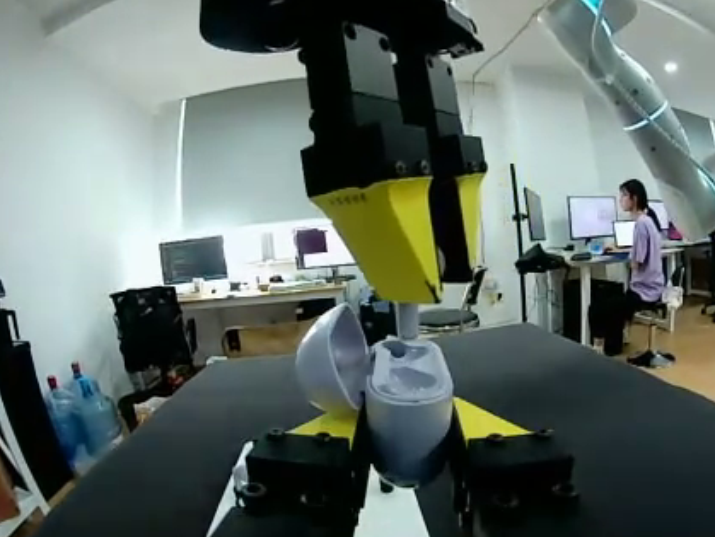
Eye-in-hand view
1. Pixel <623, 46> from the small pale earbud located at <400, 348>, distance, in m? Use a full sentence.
The actual distance between pixel <623, 46> and the small pale earbud located at <400, 348> is close to 3.34 m.
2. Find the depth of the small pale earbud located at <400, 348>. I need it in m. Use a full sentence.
Along the camera's viewing axis, the small pale earbud located at <400, 348> is 0.11 m out.
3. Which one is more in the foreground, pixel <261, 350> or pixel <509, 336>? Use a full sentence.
From the camera's viewpoint, the closer of pixel <261, 350> and pixel <509, 336> is pixel <509, 336>.
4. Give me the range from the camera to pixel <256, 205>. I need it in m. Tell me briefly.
The distance from the camera to pixel <256, 205> is 2.81 m.
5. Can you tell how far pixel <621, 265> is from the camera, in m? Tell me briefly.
Pixel <621, 265> lies at roughly 2.33 m from the camera.
